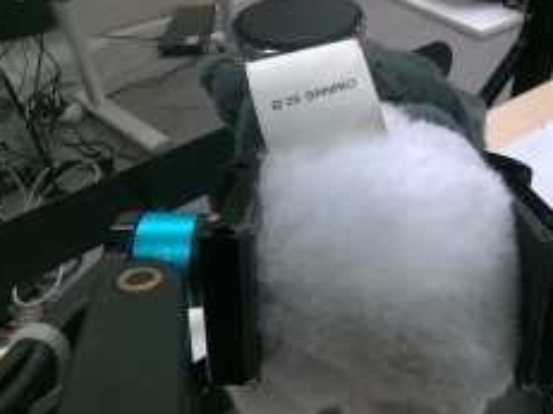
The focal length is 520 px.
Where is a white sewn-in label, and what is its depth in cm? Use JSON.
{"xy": [336, 84], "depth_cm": 9.4}
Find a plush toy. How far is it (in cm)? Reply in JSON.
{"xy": [386, 257], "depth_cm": 7.8}
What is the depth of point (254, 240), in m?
0.08
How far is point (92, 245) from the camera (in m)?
0.18
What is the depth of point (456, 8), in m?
2.24
